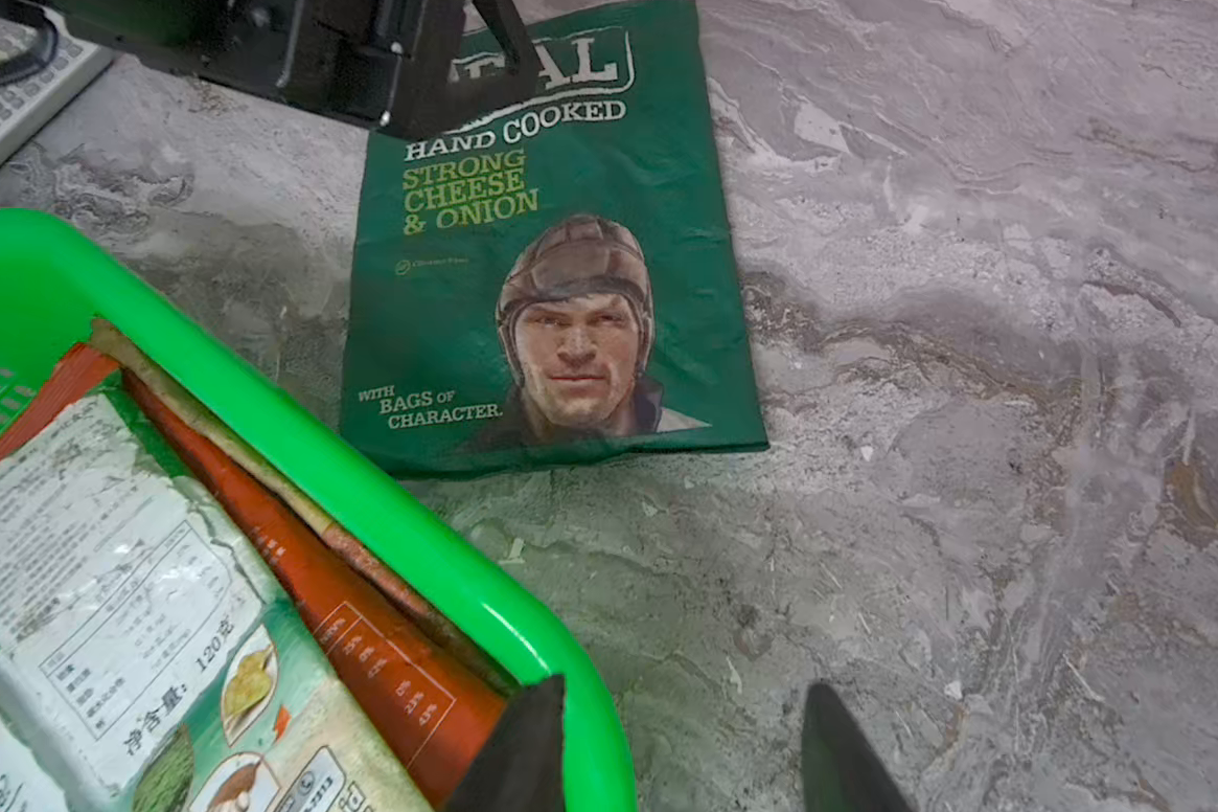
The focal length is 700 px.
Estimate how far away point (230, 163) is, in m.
0.417
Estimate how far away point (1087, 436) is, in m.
0.286
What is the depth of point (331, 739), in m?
0.229
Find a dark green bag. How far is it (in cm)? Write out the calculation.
Position in the image: (549, 334)
Opposite edges: (353, 275), (726, 221)
Span in pixels = √((726 − 353)² + (275 − 221)²) = 377 px
Physical span ≈ 19.0 cm
Depth = focal length × physical span ÷ span in pixels = 700 × 19.0 ÷ 377 = 35.3 cm
